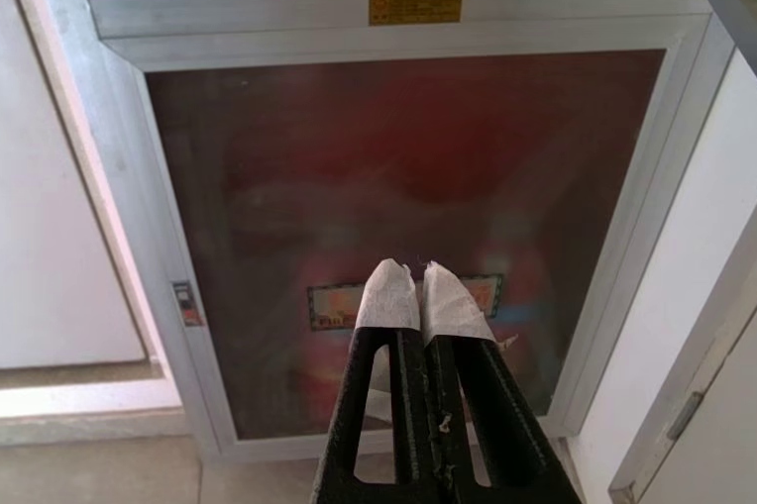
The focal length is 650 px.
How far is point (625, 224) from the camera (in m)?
0.850
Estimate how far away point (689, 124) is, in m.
0.748
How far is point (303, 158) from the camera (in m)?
0.748
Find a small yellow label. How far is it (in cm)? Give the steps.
Position in the image: (401, 6)
Opposite edges: (369, 7), (460, 4)
Size in pixels = √((460 - 369)² + (7 - 4)²) = 91 px
True size ≈ 9.0 cm
Depth = focal length × true size / size in pixels = 650 × 9.0 / 91 = 64.3 cm
